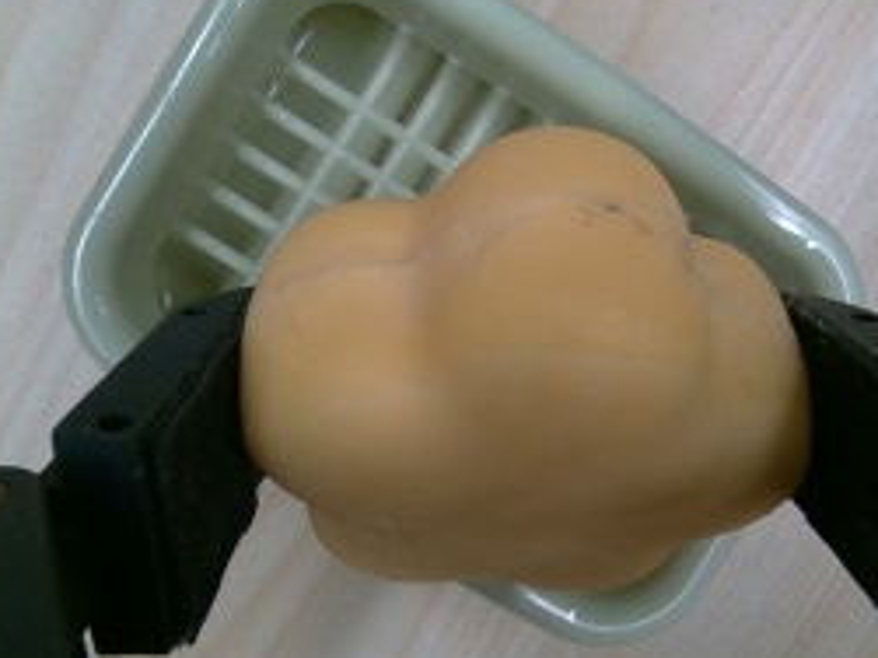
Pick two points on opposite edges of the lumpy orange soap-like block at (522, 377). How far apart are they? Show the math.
Actual span ~ 6.2 cm
Edges: (274, 478), (764, 280)
Span in the image = sqrt((764 - 274)**2 + (478 - 280)**2) = 528 px
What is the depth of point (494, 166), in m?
0.077
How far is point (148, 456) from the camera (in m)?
0.068
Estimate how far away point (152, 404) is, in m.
0.072
